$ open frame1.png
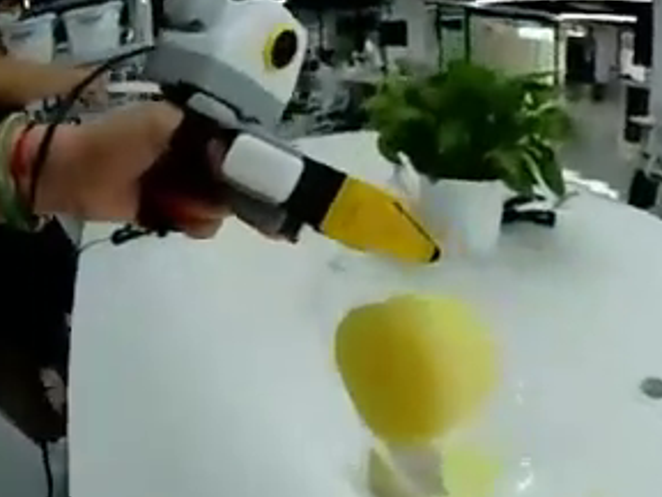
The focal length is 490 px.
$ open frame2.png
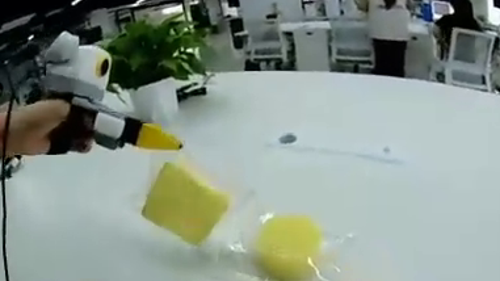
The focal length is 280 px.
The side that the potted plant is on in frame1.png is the right.
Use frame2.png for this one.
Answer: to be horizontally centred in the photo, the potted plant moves right.
